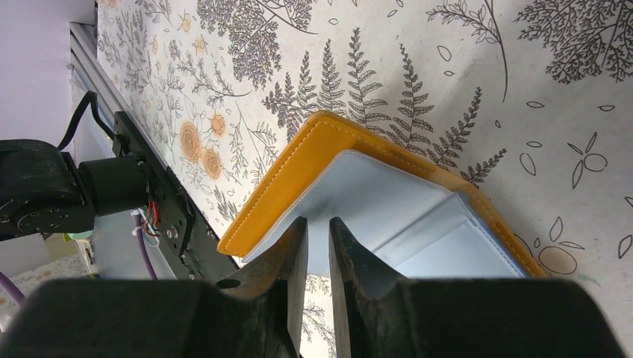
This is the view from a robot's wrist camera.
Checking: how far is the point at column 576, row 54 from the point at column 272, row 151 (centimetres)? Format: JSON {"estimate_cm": 17.6}
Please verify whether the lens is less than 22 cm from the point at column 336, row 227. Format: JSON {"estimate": true}
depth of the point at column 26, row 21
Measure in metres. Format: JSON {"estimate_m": 0.461}
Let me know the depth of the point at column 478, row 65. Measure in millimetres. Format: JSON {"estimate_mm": 135}
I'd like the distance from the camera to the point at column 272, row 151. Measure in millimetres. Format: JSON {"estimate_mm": 234}
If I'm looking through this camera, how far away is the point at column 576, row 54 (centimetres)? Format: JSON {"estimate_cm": 11.4}
